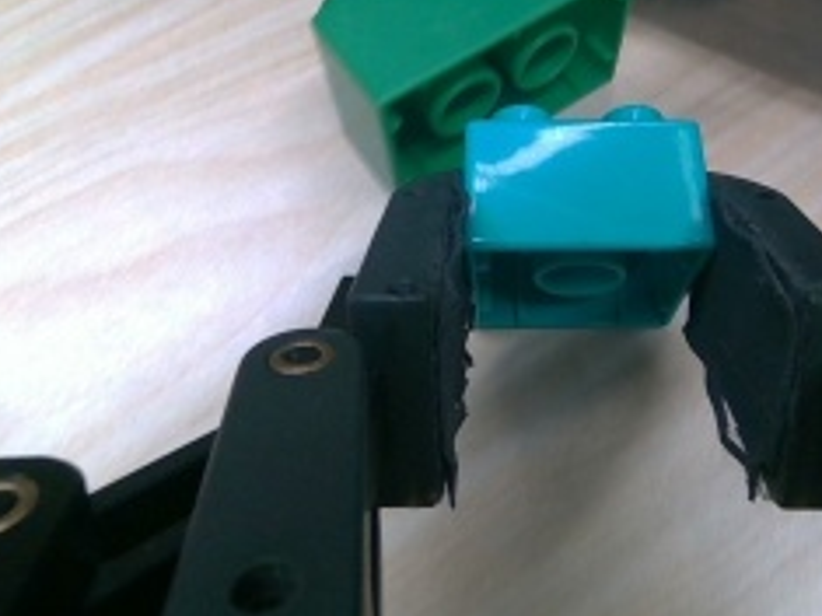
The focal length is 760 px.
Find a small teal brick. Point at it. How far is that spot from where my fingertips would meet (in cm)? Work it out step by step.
Where the fingertips would meet: at (581, 250), depth ≈ 11.4 cm
Small teal brick: at (585, 190), depth ≈ 8.7 cm
Forward = object depth − fingertip depth = 8.7 − 11.4 = -2.7 cm
Right of the fingertips ≈ -0.2 cm
Down from the fingertips ≈ -0.9 cm
Distance = √(forward² + right² + down²) = √((-2.7)² + (-0.2)² + (-0.9)²) = 2.9 cm
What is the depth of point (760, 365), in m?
0.079
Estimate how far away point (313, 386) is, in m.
0.064
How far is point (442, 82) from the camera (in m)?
0.096
